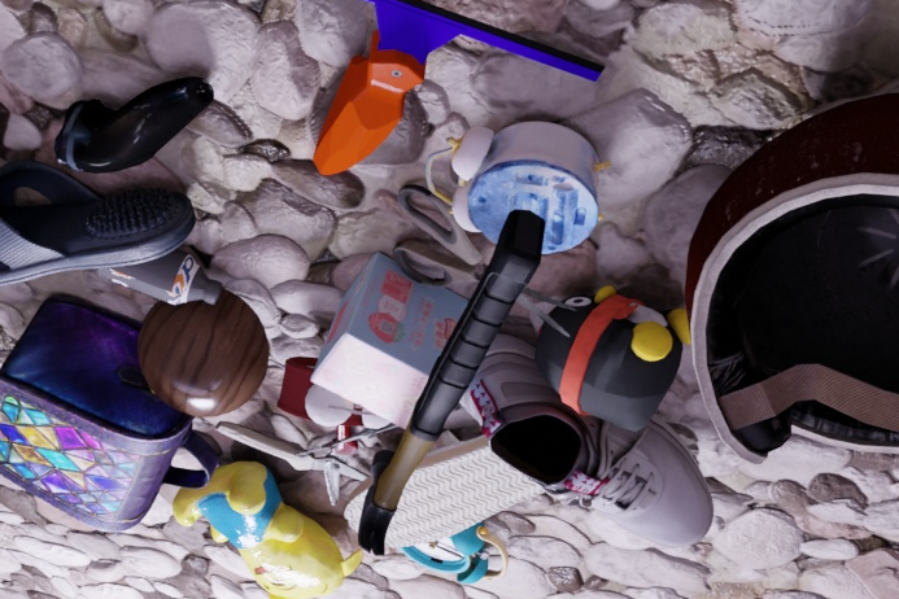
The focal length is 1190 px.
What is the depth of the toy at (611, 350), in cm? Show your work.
Opposite edges: (540, 327), (677, 374)
Physical span across the line of sight ≈ 11.0 cm
Apparent span = √((677 − 540)² + (374 − 327)²) = 145 px
Depth = focal length × physical span ÷ apparent span = 1190 × 11.0 ÷ 145 = 90.3 cm
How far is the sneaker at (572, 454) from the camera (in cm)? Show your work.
Opposite edges: (473, 379), (711, 521)
Physical span across the line of sight ≈ 22.4 cm
Apparent span = √((711 − 473)² + (521 − 379)²) = 277 px
Depth = focal length × physical span ÷ apparent span = 1190 × 22.4 ÷ 277 = 96.2 cm
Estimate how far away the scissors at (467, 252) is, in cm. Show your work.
Opposite edges: (396, 195), (542, 323)
Physical span across the line of sight ≈ 14.6 cm
Apparent span = √((542 − 396)² + (323 − 195)²) = 194 px
Depth = focal length × physical span ÷ apparent span = 1190 × 14.6 ÷ 194 = 89.6 cm
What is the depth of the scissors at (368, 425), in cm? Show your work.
Opposite edges: (285, 402), (458, 429)
Physical span across the line of sight ≈ 15.5 cm
Apparent span = √((458 − 285)² + (429 − 402)²) = 175 px
Depth = focal length × physical span ÷ apparent span = 1190 × 15.5 ÷ 175 = 105.4 cm
